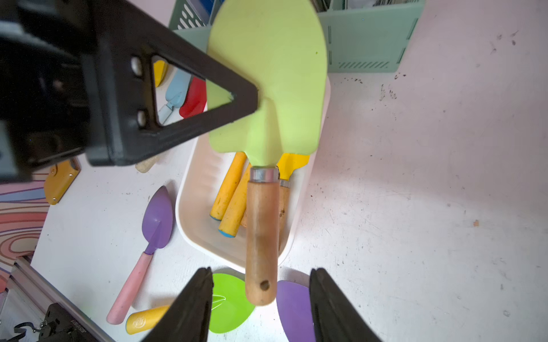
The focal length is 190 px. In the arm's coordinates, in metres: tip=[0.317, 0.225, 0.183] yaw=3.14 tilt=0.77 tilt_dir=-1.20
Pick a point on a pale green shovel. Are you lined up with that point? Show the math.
Pale green shovel: at (267, 74)
Where the gripper would land, going straight down: (281, 267)
Gap right in the picture ≈ 0.001 m
Gap up in the picture ≈ 0.111 m
Picture right, in the arm's axes = (cos(yaw), sin(yaw)) = (cos(3.14), sin(3.14)) = (-1.000, 0.002)
Picture up, in the arm's axes = (-sin(yaw), cos(yaw)) = (-0.002, -1.000)
Move = gap right × picture right + gap up × picture up = 0.001 × (-1.000, 0.002) + 0.111 × (-0.002, -1.000) = (-0.001, -0.111) m
Goal = tip + move = (0.317, 0.225) + (-0.001, -0.111) = (0.316, 0.114) m
Distance to move = √((-0.001)² + (-0.111)²) = 0.111 m
Lined up (within 0.02 m)? 0.111 ≥ 0.02, so no
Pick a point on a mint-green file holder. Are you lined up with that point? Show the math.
Mint-green file holder: at (364, 44)
Where the gripper would land, going straight down: (281, 267)
Gap right in the picture ≈ 0.083 m
Gap up in the picture ≈ 0.219 m
Picture right, in the arm's axes = (cos(yaw), sin(yaw)) = (cos(3.14), sin(3.14)) = (-1.000, 0.002)
Picture up, in the arm's axes = (-sin(yaw), cos(yaw)) = (-0.002, -1.000)
Move = gap right × picture right + gap up × picture up = 0.083 × (-1.000, 0.002) + 0.219 × (-0.002, -1.000) = (-0.083, -0.219) m
Goal = tip + move = (0.317, 0.225) + (-0.083, -0.219) = (0.234, 0.006) m
Distance to move = √((-0.083)² + (-0.219)²) = 0.234 m
Lined up (within 0.02 m)? 0.234 ≥ 0.02, so no
